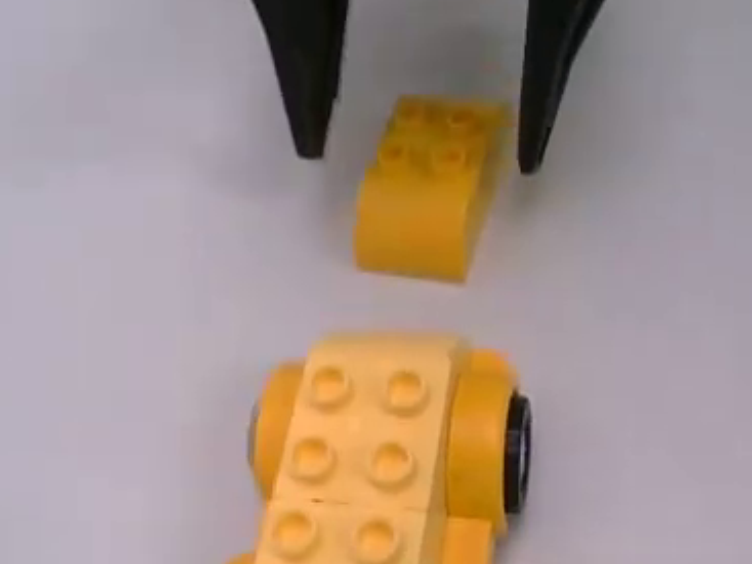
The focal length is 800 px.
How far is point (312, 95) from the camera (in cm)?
21.1
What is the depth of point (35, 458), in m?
0.22
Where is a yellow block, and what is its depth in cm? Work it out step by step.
Pixel: (431, 183)
Opposite edges: (408, 275), (447, 101)
Apparent span = √((447 - 408)² + (275 - 101)²) = 178 px
Physical span ≈ 5.3 cm
Depth = focal length · physical span / apparent span = 800 · 5.3 / 178 = 23.8 cm
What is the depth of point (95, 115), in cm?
29.3
